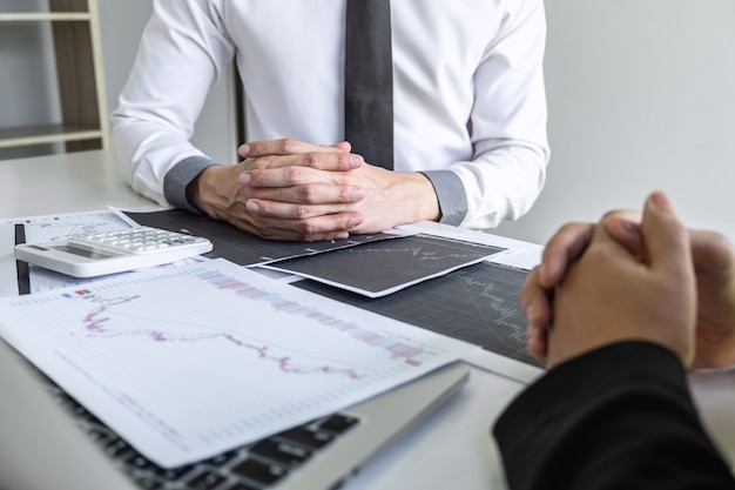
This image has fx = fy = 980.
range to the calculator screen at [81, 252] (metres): 0.86
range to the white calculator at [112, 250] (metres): 0.85
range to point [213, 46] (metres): 1.28
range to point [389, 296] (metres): 0.80
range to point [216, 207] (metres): 1.04
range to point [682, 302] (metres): 0.61
